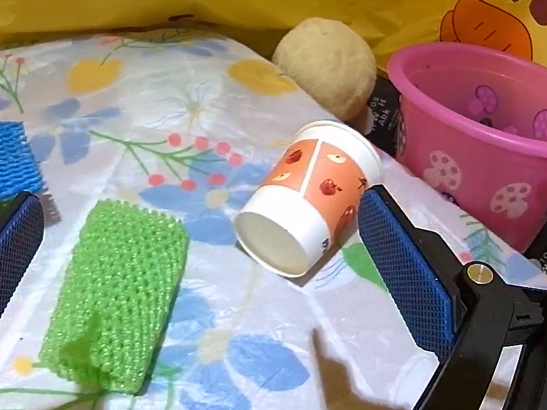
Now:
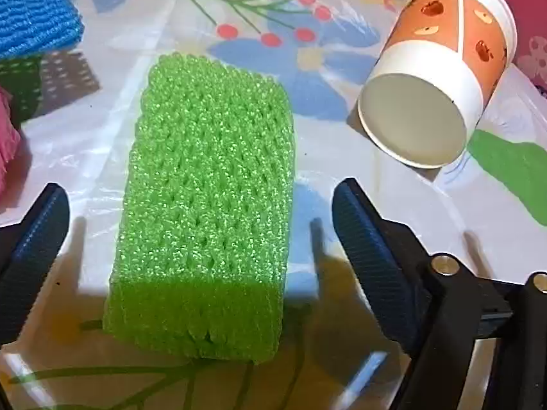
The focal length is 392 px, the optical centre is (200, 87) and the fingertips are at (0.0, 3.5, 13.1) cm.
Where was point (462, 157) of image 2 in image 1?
[336, 267]
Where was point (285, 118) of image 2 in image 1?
[175, 244]
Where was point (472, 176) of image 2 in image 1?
[345, 281]
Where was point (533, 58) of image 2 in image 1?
[435, 169]
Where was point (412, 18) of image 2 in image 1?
[279, 166]
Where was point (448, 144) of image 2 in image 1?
[300, 261]
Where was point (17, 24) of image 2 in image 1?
[1, 177]
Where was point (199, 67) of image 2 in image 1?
[121, 210]
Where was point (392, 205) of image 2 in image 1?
[258, 305]
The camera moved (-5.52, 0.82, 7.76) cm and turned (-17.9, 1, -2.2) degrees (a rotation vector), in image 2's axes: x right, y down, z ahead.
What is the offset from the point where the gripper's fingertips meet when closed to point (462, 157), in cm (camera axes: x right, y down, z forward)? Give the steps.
Same point in image 1: (336, 267)
Lens distortion: too large to triangulate
Depth ≈ 16.4 cm
Right of the camera ≈ 13.3 cm
Down from the camera ≈ 3.6 cm
From the fingertips = (right, down, depth) - fingertips = (13.3, 3.6, 16.4) - (0.0, 3.5, 13.1) = (13.3, 0.1, 3.3) cm
Would the fingertips close on that exact spot? no
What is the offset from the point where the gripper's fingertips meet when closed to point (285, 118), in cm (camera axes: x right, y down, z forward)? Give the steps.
Same point in image 1: (175, 244)
Lens distortion: small
Corrected for the turn = (175, 244) rotated by (17.9, -1, 2.2) degrees = (167, 113)
Shift in x = 167 - 285 = -118 px
Pixels from centre = 167 - 200 = -33 px
Depth = (focal length * move right - pixels from centre * move ahead) / shift = (392 * (-5.52) - (-33) * 7.76) / (-118) = (-2163.84 - (-256.08)) / (-118) = -1907.76 / (-118) = 16.2 cm
Right of the camera = (x - centre x) * depth / focal length = (285 - 200) * 16.2 / 392 = 3.5 cm
Down from the camera = (y - centre y) * depth / focal length = (118 - 87) * 16.2 / 392 = 1.3 cm
From the fingertips = (right, down, depth) - fingertips = (3.5, 1.3, 16.2) - (0.0, 3.5, 13.1) = (3.5, -2.2, 3.1) cm
Would the fingertips close on that exact spot? no
